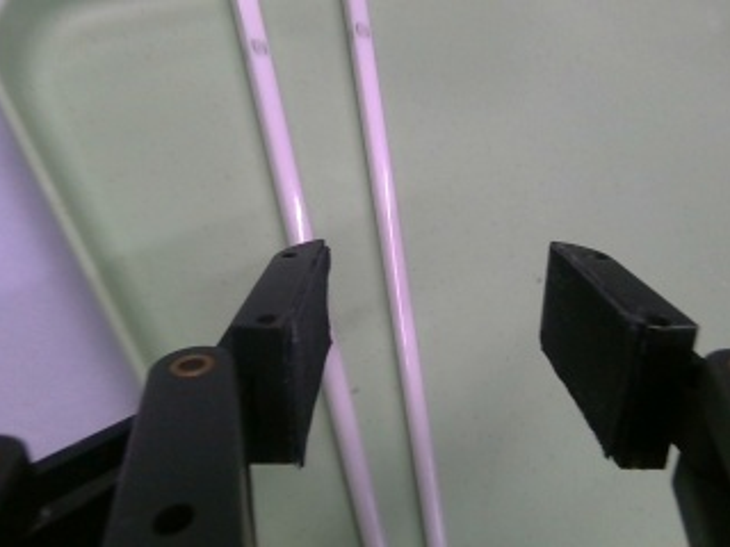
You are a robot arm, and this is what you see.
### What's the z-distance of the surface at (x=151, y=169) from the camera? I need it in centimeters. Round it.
14 centimeters

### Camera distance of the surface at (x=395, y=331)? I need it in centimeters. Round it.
15 centimeters

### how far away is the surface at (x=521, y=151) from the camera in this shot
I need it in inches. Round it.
7 inches

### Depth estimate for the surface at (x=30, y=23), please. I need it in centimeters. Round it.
14 centimeters

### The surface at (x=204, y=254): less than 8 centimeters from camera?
No

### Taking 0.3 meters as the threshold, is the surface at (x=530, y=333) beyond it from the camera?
No

